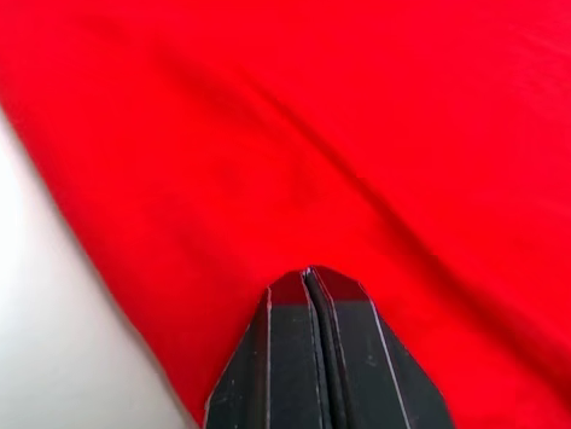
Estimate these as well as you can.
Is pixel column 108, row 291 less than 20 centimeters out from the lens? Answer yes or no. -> Yes.
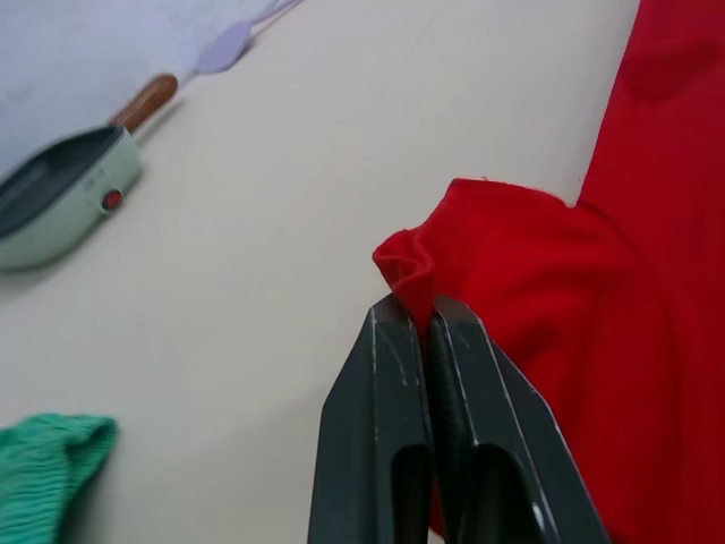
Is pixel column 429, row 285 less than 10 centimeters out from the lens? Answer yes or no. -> Yes.
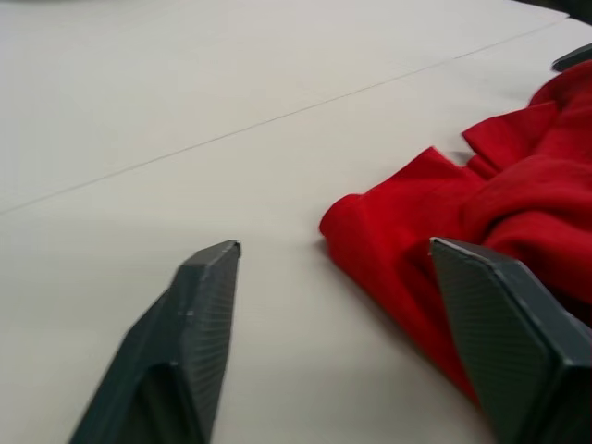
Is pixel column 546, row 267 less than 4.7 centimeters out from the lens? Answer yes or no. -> No.
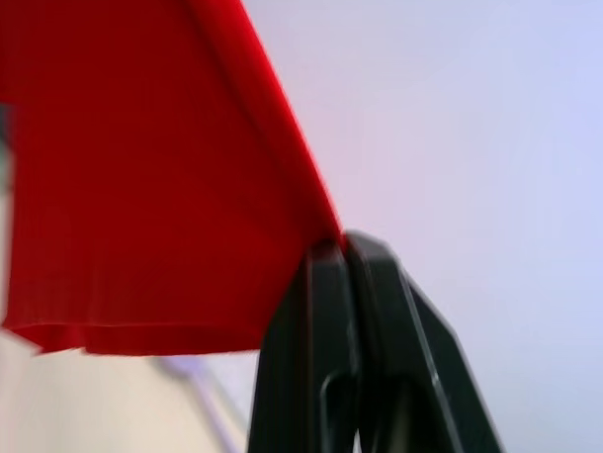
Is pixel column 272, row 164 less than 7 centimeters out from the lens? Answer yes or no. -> No.
